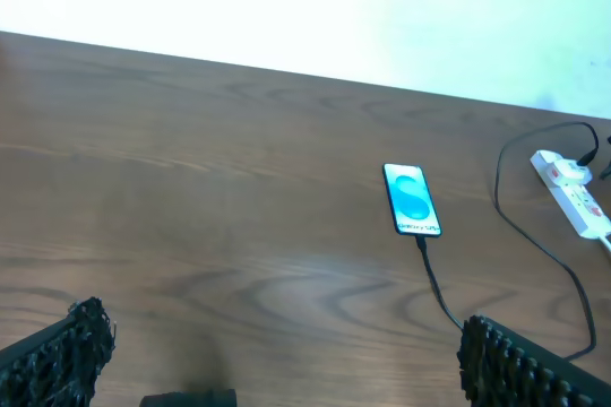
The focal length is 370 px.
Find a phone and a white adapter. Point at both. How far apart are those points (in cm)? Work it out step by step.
Phone: at (410, 197), depth ~ 62.6 cm
White adapter: at (566, 176), depth ~ 67.3 cm
Difference across the image ~ 31.0 cm
Depth difference = 67.3 - 62.6 = 4.7 cm
Distance = sqrt(difference across the image**2 + depth difference**2) = sqrt(31.0**2 + 4.7**2) = 31.4 cm
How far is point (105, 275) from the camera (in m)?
0.464
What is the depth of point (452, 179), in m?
0.684
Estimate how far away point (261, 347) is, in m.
0.435
